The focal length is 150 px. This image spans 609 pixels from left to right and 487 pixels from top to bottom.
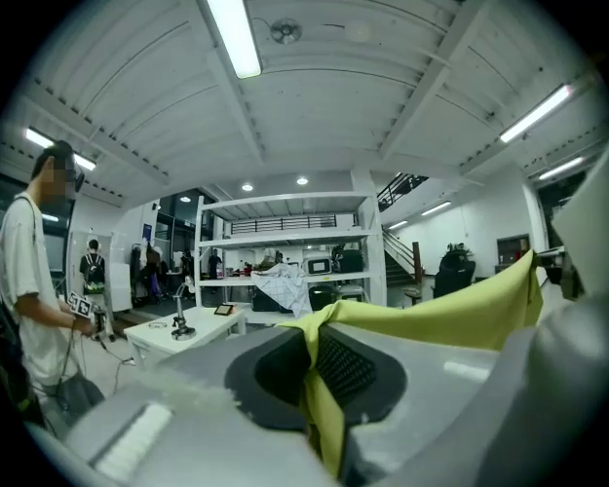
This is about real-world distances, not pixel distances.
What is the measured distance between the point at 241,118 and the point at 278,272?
1635mm

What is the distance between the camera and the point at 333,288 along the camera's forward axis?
1.55 metres

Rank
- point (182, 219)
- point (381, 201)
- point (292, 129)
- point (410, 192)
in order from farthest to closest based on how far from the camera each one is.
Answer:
1. point (381, 201)
2. point (182, 219)
3. point (410, 192)
4. point (292, 129)

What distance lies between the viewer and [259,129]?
1542 millimetres

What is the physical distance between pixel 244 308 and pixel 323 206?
60.48 inches

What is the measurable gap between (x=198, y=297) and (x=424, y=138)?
11.662ft

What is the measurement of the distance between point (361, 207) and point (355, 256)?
70.7 centimetres

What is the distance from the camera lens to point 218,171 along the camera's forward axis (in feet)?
6.67

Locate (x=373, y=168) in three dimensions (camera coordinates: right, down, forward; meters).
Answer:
(1.062, -1.175, 2.016)

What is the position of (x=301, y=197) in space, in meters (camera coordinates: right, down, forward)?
(-0.030, -0.464, 1.438)

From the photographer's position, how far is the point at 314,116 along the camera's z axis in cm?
142.4

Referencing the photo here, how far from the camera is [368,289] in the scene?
174.0 cm

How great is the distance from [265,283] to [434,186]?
4351mm

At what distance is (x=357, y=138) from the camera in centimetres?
176.4

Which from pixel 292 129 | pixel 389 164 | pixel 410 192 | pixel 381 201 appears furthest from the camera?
pixel 381 201

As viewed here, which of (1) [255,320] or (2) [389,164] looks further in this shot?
(2) [389,164]

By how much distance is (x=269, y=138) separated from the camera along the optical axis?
1.73m

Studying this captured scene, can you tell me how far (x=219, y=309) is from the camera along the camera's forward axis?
107.3 centimetres

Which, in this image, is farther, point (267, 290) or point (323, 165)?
point (323, 165)

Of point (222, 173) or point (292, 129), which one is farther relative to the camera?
point (222, 173)

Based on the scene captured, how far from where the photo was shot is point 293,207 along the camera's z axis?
1.73 metres

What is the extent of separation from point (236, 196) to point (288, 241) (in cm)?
700.1

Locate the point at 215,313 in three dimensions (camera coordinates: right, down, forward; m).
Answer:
(-0.729, 0.567, 1.034)
